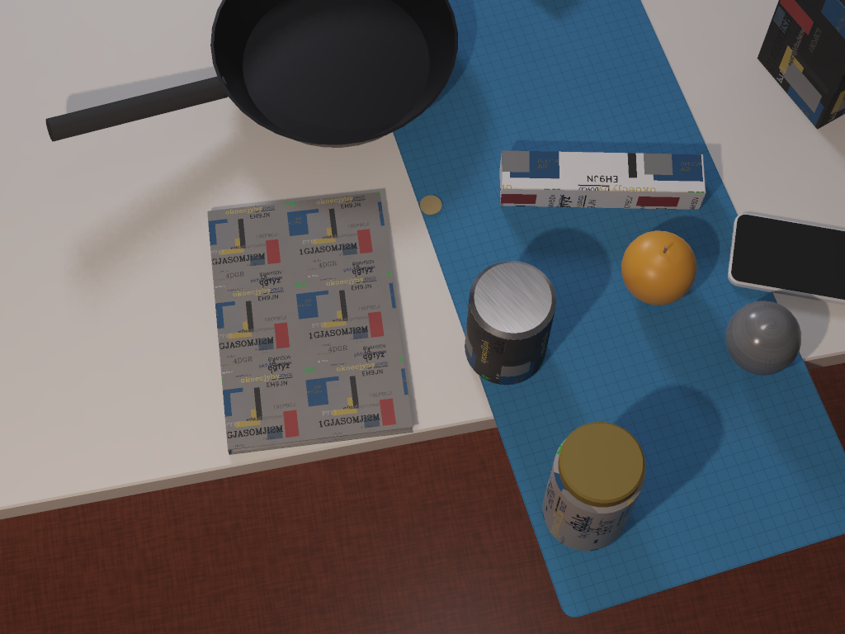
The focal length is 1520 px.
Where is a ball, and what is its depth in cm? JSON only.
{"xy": [763, 338], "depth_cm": 132.3}
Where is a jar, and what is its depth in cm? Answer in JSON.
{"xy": [593, 485], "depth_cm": 119.1}
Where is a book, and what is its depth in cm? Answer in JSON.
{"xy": [307, 324], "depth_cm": 138.0}
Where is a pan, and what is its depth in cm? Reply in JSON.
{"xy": [309, 69], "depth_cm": 150.4}
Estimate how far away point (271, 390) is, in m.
1.35
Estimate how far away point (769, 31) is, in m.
1.48
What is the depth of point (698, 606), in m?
1.91
